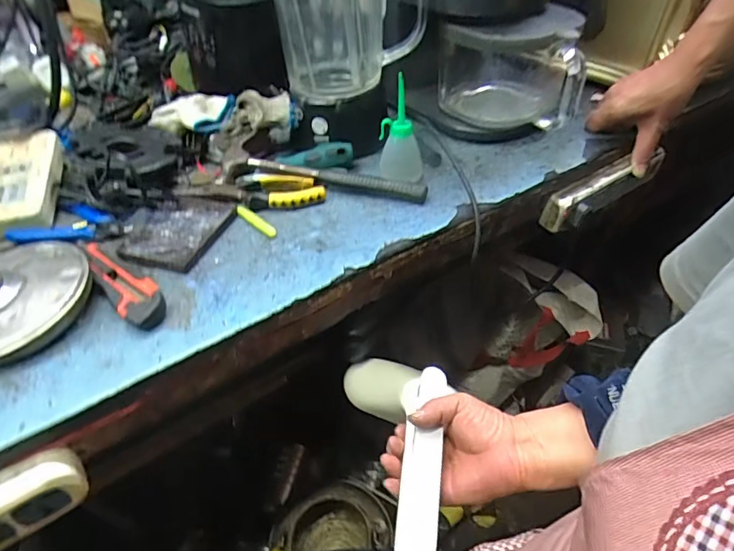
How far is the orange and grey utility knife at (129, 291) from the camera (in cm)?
46.2
